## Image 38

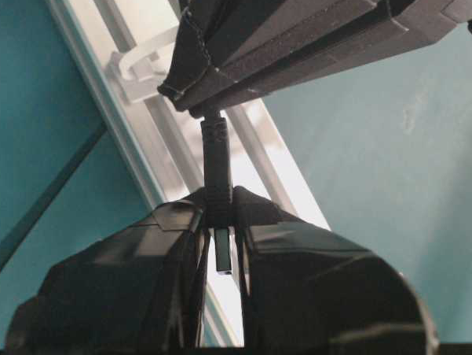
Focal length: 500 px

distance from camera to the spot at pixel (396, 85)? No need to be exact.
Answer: around 273mm
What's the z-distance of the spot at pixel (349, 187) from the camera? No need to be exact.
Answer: around 246mm
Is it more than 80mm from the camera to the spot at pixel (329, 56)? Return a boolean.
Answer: true
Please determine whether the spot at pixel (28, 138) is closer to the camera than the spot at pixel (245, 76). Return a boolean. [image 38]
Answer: false
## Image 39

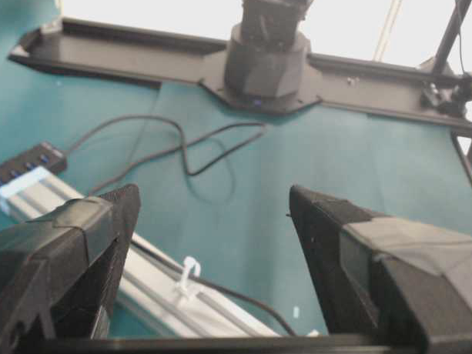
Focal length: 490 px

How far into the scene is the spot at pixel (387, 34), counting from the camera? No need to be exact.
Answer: around 1251mm
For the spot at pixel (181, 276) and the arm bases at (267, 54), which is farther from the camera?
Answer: the arm bases at (267, 54)
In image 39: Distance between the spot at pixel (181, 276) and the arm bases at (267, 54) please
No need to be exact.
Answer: around 388mm
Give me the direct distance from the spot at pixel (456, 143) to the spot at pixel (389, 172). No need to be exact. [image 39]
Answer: around 149mm
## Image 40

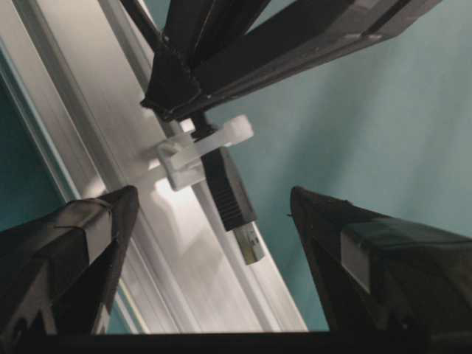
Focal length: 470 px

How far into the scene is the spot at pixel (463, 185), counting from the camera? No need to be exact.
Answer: around 294mm
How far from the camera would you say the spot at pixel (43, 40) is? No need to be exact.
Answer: around 168mm
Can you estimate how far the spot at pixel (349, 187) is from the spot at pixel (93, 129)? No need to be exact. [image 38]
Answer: around 124mm
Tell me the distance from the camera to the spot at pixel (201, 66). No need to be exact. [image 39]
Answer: around 809mm
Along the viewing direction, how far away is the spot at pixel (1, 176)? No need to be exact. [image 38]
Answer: around 196mm
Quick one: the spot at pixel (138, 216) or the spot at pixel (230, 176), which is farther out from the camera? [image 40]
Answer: the spot at pixel (138, 216)
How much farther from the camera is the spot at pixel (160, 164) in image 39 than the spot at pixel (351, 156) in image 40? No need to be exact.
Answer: 373mm
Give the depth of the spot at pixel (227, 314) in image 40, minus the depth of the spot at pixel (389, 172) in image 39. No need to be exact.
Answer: -498mm
